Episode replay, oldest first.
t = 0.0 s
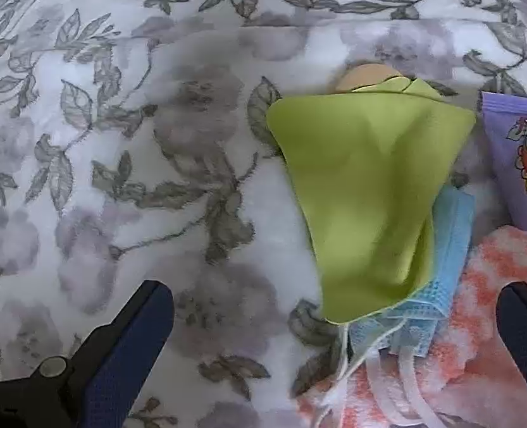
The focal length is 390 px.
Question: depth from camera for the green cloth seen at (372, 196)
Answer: Approx. 0.175 meters

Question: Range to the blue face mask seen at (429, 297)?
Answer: Approx. 0.144 meters

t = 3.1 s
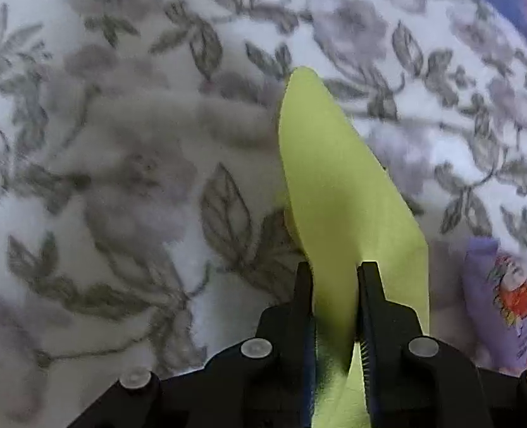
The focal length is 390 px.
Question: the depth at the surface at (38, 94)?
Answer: Approx. 0.189 meters

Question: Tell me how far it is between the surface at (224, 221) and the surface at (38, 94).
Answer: Approx. 0.131 meters

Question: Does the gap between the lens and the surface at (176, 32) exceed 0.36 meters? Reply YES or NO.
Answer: NO

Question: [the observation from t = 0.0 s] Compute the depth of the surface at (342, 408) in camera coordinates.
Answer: Approx. 0.154 meters

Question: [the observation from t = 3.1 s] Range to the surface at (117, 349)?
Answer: Approx. 0.171 meters

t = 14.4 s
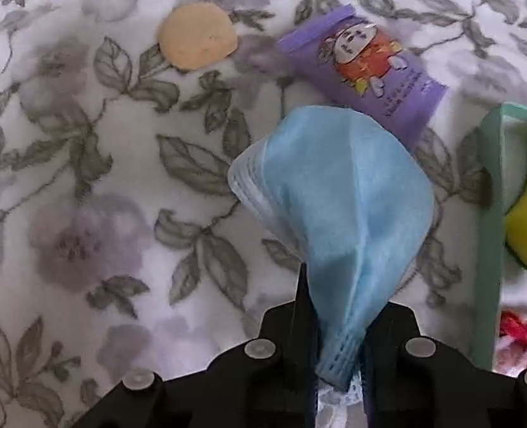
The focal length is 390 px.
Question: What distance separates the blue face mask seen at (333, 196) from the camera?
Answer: Approx. 0.093 meters

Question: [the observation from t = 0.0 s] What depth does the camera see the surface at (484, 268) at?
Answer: Approx. 0.156 meters

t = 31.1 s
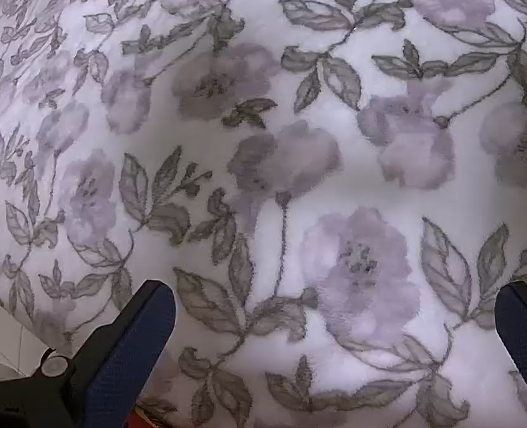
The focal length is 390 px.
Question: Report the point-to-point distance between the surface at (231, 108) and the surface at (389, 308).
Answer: Approx. 0.156 meters

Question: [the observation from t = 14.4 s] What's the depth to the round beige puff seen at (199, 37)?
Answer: Approx. 0.227 meters

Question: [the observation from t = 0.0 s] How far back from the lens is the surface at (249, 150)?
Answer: Approx. 0.221 meters

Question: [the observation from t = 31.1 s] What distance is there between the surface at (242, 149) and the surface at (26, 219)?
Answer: Approx. 0.213 meters

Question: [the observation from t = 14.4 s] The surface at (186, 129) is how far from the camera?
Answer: Approx. 0.223 meters

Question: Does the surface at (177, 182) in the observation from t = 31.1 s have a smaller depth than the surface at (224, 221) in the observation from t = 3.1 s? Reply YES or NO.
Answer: NO

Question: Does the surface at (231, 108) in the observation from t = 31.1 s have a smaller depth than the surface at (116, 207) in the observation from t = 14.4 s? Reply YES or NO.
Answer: NO

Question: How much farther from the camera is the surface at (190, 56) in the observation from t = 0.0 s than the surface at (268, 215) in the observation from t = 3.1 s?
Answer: 0.038 meters

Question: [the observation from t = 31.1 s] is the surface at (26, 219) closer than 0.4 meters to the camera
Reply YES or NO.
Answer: YES

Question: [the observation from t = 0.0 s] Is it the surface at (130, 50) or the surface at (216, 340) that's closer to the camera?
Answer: The surface at (216, 340)

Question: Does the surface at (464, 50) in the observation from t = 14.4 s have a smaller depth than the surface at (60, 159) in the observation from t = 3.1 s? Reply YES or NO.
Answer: NO

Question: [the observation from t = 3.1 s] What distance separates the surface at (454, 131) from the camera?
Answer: Approx. 0.228 meters

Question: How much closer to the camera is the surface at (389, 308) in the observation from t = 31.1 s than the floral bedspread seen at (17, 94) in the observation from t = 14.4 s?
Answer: 0.036 meters

